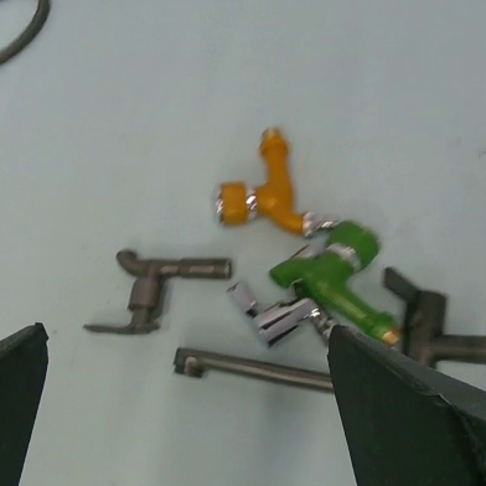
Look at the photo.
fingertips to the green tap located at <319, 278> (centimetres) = 23.8
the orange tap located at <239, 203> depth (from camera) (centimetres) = 41.1
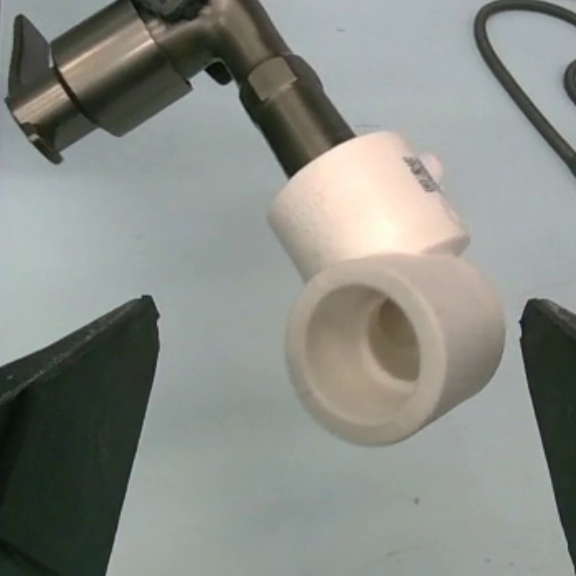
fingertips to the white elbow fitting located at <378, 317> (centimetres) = 2.3
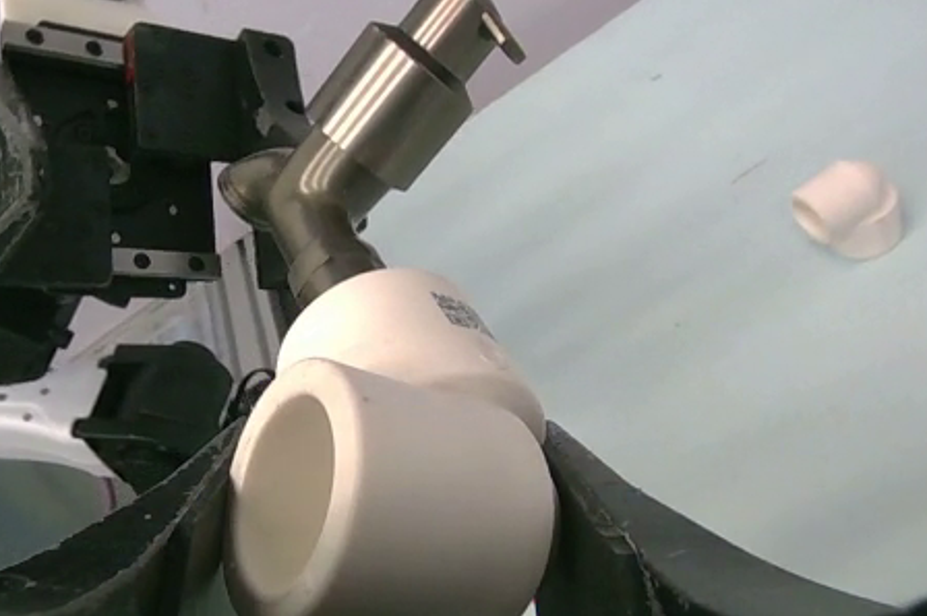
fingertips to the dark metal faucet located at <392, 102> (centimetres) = 6.8
